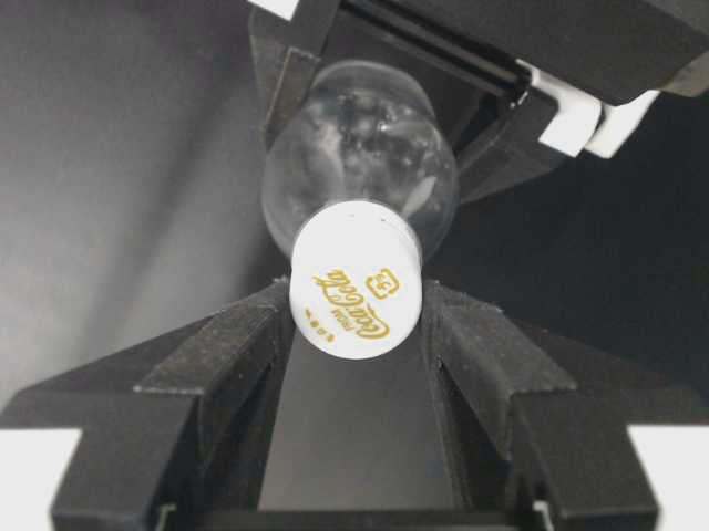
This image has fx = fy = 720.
How wide is the white bottle cap where the fingers would close on it, in meters?
0.028 m
Camera distance of the white bottle cap, in meters?
0.152 m
